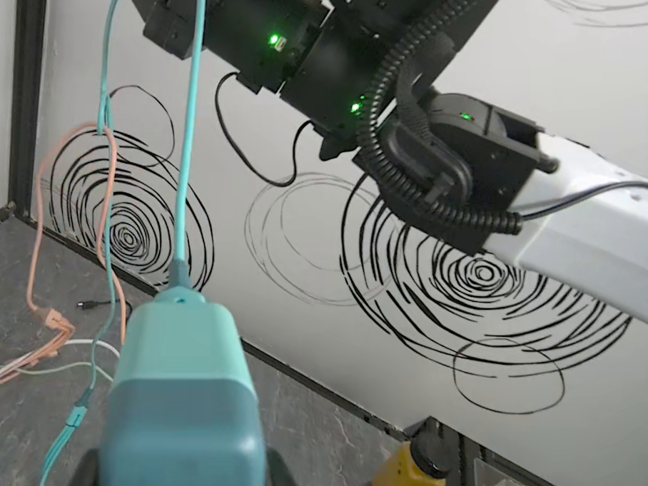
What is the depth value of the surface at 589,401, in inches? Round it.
About 28 inches
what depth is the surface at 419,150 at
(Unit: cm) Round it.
About 26 centimetres
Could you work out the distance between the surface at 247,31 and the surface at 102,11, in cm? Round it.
About 44 centimetres
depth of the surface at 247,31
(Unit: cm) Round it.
About 26 centimetres
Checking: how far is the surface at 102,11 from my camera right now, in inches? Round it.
About 22 inches
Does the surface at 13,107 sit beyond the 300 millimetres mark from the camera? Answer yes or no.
Yes
